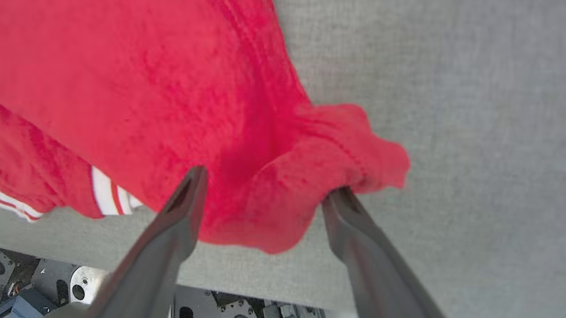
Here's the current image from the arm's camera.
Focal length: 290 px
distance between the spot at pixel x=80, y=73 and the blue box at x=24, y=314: 49.5 cm
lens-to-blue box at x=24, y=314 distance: 39.6 cm
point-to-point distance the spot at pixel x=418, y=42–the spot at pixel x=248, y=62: 7.8 cm
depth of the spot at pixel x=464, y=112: 13.9 cm
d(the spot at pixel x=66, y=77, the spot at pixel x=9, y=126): 5.3 cm
